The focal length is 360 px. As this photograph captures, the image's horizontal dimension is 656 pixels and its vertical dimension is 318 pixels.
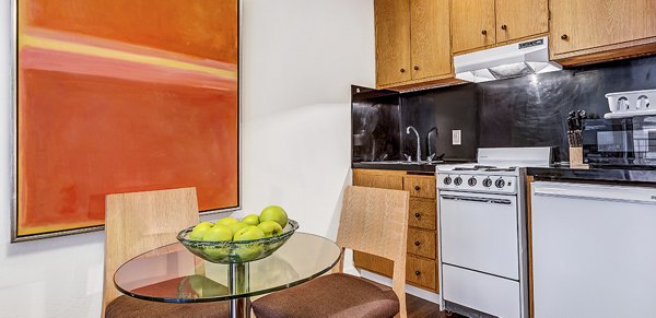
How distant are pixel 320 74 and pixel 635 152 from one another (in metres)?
2.00

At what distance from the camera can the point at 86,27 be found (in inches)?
65.6

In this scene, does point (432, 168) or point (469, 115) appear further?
point (469, 115)

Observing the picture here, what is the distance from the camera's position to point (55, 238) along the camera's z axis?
1.62 metres

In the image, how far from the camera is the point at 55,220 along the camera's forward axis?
5.17 feet

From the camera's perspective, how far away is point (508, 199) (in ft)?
6.89

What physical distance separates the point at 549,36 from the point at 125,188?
2568 millimetres

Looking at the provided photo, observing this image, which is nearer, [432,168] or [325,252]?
[325,252]

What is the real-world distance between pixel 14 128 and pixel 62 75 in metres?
0.29

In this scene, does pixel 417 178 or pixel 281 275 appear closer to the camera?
pixel 281 275

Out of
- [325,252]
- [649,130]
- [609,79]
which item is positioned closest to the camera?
[325,252]

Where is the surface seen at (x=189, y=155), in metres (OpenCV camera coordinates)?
(-0.76, -0.02, 2.01)

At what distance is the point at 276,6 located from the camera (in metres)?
2.49

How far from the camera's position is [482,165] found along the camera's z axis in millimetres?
2348

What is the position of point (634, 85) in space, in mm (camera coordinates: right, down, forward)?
(1890, -451, 2248)

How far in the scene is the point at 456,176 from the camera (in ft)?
7.68

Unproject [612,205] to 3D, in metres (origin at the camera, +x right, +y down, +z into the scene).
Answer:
(1.38, 0.23, 1.77)

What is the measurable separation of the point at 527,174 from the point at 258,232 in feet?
5.58

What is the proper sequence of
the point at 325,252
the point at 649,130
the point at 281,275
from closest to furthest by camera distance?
1. the point at 281,275
2. the point at 325,252
3. the point at 649,130

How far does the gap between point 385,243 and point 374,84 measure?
1910 millimetres

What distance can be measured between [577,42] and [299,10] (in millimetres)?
1793

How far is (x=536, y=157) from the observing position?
250cm

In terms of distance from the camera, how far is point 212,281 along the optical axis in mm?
1158
